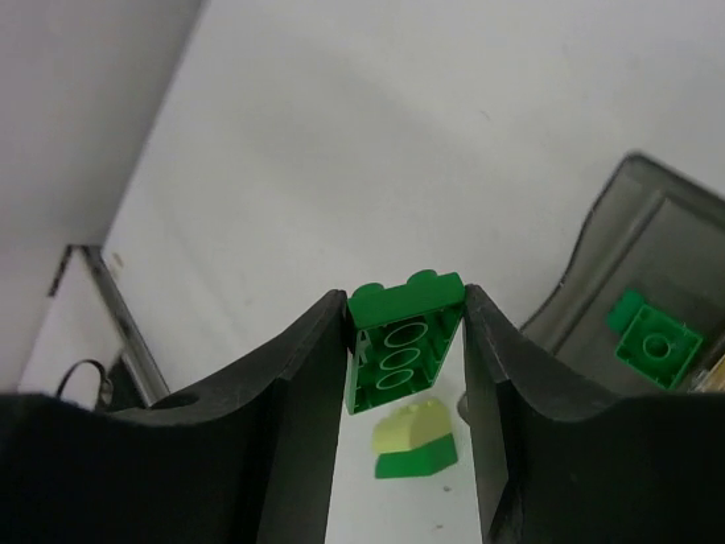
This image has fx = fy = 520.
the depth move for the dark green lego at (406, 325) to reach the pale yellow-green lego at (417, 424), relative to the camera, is farther
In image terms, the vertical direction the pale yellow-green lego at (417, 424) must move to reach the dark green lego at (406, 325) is up.
